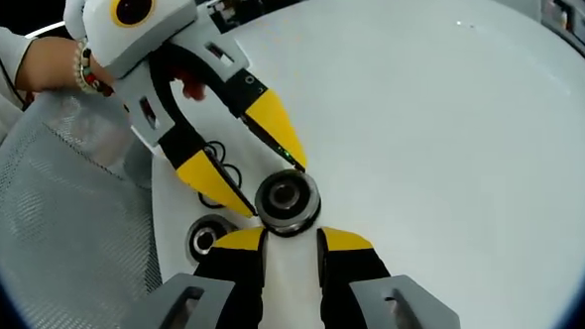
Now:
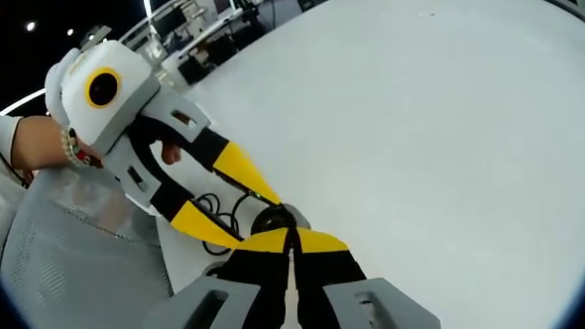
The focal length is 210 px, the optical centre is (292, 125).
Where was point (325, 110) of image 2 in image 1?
[354, 85]
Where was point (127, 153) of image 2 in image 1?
[143, 82]
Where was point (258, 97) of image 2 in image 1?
[285, 58]
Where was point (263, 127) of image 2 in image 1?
[286, 87]
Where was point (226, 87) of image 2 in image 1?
[252, 43]
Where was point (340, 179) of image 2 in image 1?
[360, 156]
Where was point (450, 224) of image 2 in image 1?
[458, 227]
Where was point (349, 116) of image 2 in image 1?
[378, 97]
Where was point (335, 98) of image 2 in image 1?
[366, 76]
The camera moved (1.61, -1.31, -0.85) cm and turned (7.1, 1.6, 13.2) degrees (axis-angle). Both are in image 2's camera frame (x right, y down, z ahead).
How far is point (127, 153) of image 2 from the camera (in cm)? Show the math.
Match in image 1: (143, 82)
Lens distortion: too large to triangulate
Depth by eye ≈ 11.1 cm
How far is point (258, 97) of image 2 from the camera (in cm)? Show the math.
Match in image 1: (285, 58)
Lens distortion: small
Without the rotation = (285, 58) rotated by (-7.1, -1.6, -13.2) degrees = (268, 89)
Disparity in x = 268 - 258 = 10 px
Pixels from centre = 268 - 292 = -24 px
Depth = (focal length * move right - pixels from centre * move ahead) / disparity = (210 * 1.61 - (-24) * (-0.85)) / 10 = (338.1 - 20.4) / 10 = 317.7 / 10 = 31.8 cm
